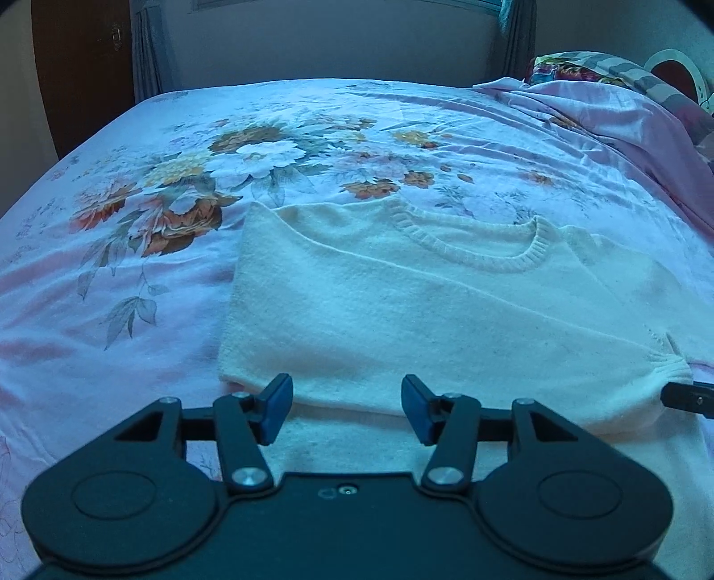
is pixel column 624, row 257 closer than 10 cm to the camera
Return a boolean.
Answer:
False
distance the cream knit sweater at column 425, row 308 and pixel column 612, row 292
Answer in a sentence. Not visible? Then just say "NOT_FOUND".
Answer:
From the cream knit sweater at column 425, row 308 to pixel column 612, row 292 it is 21.2 cm.
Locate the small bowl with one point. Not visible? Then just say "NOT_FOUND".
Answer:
NOT_FOUND
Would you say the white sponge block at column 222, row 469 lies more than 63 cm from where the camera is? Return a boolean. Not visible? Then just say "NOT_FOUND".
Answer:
NOT_FOUND
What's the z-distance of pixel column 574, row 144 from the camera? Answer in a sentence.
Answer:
By my estimate, pixel column 574, row 144 is 58.8 cm from the camera.
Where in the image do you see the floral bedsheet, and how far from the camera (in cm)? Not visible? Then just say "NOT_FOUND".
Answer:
column 133, row 276, 25.7 cm
